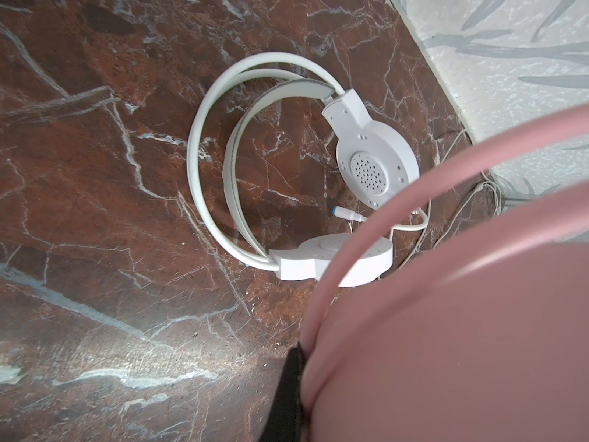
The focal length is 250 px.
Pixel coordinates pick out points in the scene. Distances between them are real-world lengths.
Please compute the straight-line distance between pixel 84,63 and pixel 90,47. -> About 1.1 cm.
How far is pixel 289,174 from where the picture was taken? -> About 27.5 cm.
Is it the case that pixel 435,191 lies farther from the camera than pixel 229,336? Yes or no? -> No.
